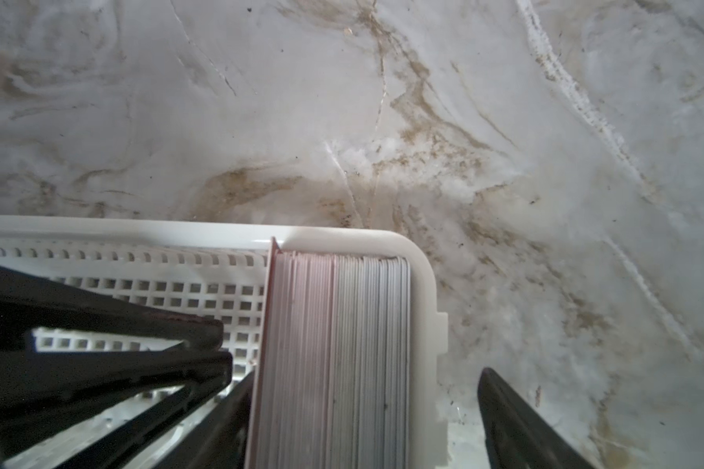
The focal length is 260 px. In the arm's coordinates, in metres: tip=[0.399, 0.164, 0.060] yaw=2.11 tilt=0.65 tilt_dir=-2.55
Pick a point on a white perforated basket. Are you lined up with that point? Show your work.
White perforated basket: at (187, 267)
Going straight down, the gripper lands at: (373, 385)
Offset right in the picture ≈ -0.102 m
Offset up in the picture ≈ 0.041 m
Picture right, in the arm's axes = (cos(yaw), sin(yaw)) = (cos(2.11), sin(2.11)) = (-0.513, 0.858)
Picture up, in the arm's axes = (-sin(yaw), cos(yaw)) = (-0.858, -0.513)
Move = offset right × picture right + offset up × picture up = -0.102 × (-0.513, 0.858) + 0.041 × (-0.858, -0.513) = (0.017, -0.109) m
Target = tip + move = (0.399, 0.164) + (0.017, -0.109) = (0.416, 0.055) m
Length of the move = √(0.017² + (-0.109)²) = 0.110 m
Lined up (within 0.02 m)? 0.110 ≥ 0.02, so no
